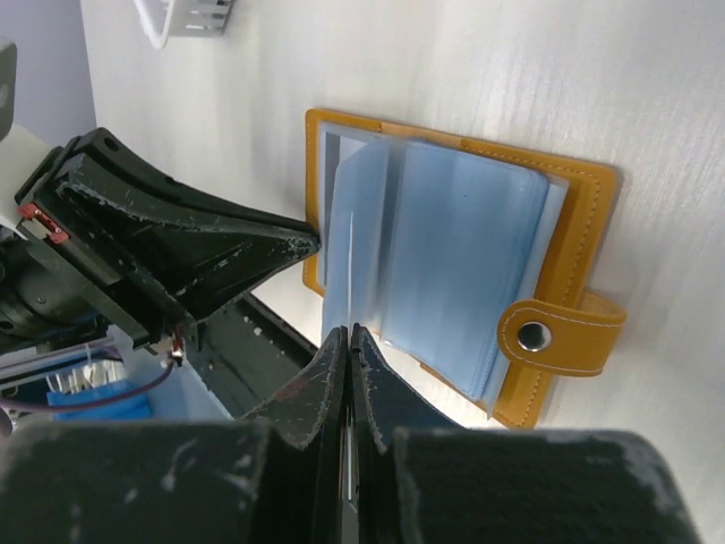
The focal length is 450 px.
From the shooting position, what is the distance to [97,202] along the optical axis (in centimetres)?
19.0

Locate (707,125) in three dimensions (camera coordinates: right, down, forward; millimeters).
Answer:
(91, -40, 116)

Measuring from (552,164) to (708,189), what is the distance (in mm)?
43

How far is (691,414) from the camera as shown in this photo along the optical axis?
132 millimetres

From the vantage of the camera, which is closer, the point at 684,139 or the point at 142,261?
the point at 684,139

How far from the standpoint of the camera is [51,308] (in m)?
0.218

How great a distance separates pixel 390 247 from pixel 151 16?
0.234m

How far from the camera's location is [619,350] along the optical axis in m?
0.144

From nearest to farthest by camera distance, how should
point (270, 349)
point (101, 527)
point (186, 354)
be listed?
point (101, 527) → point (270, 349) → point (186, 354)

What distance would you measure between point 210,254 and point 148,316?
0.144 ft

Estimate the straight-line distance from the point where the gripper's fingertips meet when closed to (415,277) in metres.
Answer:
0.053

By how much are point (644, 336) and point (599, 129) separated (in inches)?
2.58

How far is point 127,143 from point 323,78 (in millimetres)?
379

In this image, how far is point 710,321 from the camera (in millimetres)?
124

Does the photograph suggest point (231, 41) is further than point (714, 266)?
Yes

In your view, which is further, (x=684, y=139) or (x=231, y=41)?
(x=231, y=41)

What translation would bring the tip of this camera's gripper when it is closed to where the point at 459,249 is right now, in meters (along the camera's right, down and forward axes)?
(0.041, -0.030, 0.022)

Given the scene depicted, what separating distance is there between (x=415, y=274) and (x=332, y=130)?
8.5cm

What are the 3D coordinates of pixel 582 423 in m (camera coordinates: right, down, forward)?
(0.080, 0.053, 0.159)

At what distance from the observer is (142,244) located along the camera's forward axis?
0.706 feet

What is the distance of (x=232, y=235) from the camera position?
0.749ft

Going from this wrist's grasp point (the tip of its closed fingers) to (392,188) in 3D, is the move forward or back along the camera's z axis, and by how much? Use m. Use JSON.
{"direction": "forward", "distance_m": 0.036}

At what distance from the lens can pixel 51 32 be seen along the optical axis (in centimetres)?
57.5

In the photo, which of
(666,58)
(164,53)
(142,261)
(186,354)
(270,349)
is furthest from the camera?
(186,354)

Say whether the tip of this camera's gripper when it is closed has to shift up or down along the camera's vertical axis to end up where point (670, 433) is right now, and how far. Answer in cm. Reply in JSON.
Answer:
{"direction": "down", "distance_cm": 2.9}

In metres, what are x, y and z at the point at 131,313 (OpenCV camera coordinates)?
(-0.113, 0.018, 0.216)

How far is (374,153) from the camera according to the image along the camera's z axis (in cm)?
17.4
